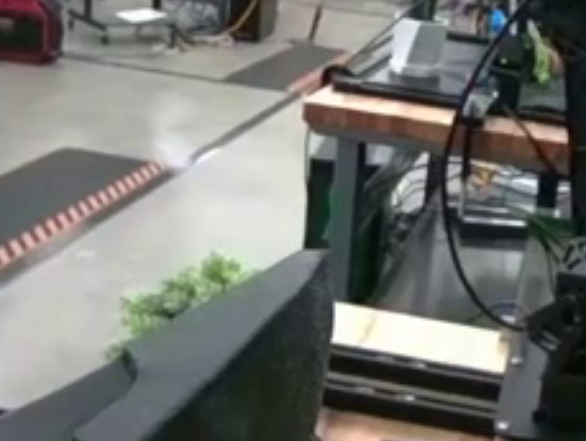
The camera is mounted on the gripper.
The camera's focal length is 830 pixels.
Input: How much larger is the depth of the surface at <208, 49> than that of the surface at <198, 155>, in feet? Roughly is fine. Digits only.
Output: 6
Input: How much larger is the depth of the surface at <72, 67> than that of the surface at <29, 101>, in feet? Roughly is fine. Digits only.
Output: 2
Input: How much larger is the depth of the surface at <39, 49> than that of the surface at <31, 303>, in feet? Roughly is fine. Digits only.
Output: 9
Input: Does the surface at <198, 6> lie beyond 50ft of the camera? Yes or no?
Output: No
